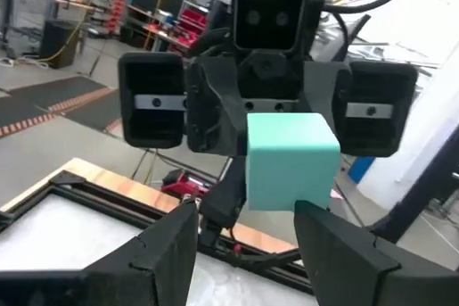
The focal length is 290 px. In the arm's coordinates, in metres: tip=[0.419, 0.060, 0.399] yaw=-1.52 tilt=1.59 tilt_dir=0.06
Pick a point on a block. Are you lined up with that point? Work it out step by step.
Block: at (290, 159)
Going straight down, the gripper lands at: (248, 211)
Offset right in the image ≈ 0.003 m
Offset up in the image ≈ -0.009 m (as if seen from straight overhead; perspective puts the point's pixel above the landing spot)
Image right, in the arm's axes = (cos(yaw), sin(yaw)) = (cos(-1.52), sin(-1.52)) = (0.051, -0.999)
Image up, in the arm's axes = (-sin(yaw), cos(yaw)) = (0.999, 0.051)
Move = offset right · image right + offset up · image up = 0.003 · (0.051, -0.999) + (-0.009) · (0.999, 0.051) = (-0.009, -0.003) m
Target = tip + move = (0.419, 0.060) + (-0.009, -0.003) = (0.410, 0.057) m
Length of the move = √((-0.009)² + (-0.003)²) = 0.009 m
Lined up (within 0.02 m)? 0.009 < 0.02, so yes
